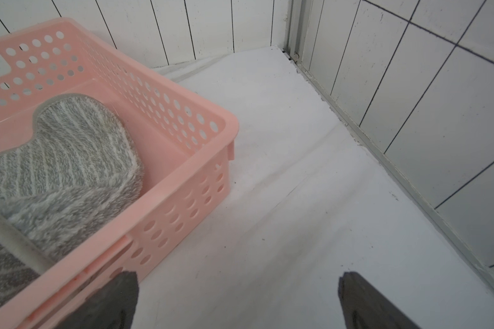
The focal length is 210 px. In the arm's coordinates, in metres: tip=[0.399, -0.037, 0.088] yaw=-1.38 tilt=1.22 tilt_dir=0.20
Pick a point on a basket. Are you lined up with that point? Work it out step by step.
Basket: at (180, 208)
Going straight down, the gripper lands at: (246, 315)
Gap right in the picture ~ -0.044 m
Gap up in the picture ~ 0.051 m
Picture right, in the arm's axes = (cos(yaw), sin(yaw)) = (cos(-1.38), sin(-1.38)) = (0.190, -0.982)
Picture up, in the arm's axes = (-sin(yaw), cos(yaw)) = (0.982, 0.190)
Move = gap right * picture right + gap up * picture up = -0.044 * (0.190, -0.982) + 0.051 * (0.982, 0.190) = (0.042, 0.053) m
Goal = tip + move = (0.399, -0.037) + (0.042, 0.053) = (0.441, 0.016) m
Length of the move = sqrt(0.042**2 + 0.053**2) = 0.068 m
Lined up (within 0.02 m)? 0.068 >= 0.02, so no
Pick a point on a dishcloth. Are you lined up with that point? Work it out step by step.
Dishcloth: at (51, 165)
Going straight down, the gripper lands at: (246, 315)
Gap right in the picture ~ -0.206 m
Gap up in the picture ~ 0.124 m
Picture right, in the arm's axes = (cos(yaw), sin(yaw)) = (cos(-1.38), sin(-1.38)) = (0.190, -0.982)
Picture up, in the arm's axes = (-sin(yaw), cos(yaw)) = (0.982, 0.190)
Move = gap right * picture right + gap up * picture up = -0.206 * (0.190, -0.982) + 0.124 * (0.982, 0.190) = (0.083, 0.226) m
Goal = tip + move = (0.399, -0.037) + (0.083, 0.226) = (0.482, 0.189) m
Length of the move = sqrt(0.083**2 + 0.226**2) = 0.241 m
Lined up (within 0.02 m)? 0.241 >= 0.02, so no
